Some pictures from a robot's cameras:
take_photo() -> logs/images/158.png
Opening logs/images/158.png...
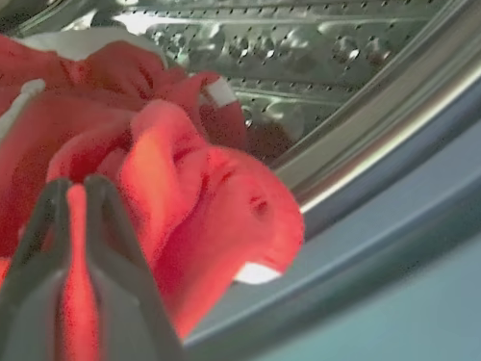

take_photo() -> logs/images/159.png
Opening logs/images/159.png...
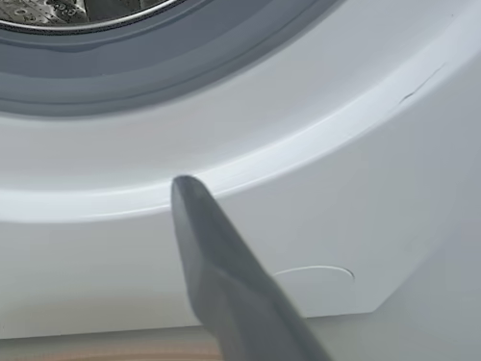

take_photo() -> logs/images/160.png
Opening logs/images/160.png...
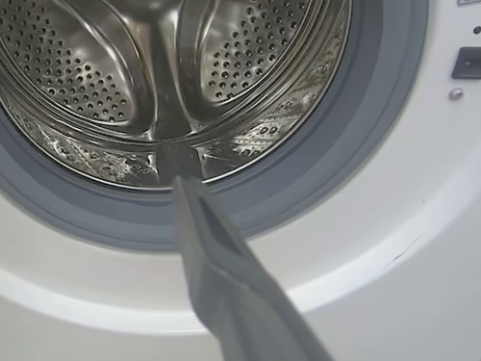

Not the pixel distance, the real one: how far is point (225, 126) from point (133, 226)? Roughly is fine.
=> 406 mm or so.
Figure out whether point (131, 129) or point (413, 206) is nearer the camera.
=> Point (413, 206) is closer.
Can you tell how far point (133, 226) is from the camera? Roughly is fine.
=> 396 mm.
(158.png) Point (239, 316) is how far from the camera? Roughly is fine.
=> About 166 mm from the camera.
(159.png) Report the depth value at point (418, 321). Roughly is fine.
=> Somewhere near 599 mm.
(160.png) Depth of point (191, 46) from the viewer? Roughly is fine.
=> The camera is 712 mm from point (191, 46).
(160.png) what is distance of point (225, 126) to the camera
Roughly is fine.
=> 778 mm, roughly.
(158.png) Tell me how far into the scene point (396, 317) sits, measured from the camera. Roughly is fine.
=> It's 151 mm away.
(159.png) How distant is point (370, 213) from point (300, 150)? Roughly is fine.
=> That's roughly 97 mm.
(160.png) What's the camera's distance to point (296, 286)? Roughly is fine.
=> Somewhere near 453 mm.
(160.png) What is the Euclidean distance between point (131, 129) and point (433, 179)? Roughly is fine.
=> Estimated: 473 mm.
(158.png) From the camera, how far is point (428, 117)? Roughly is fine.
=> Depth: 165 mm.
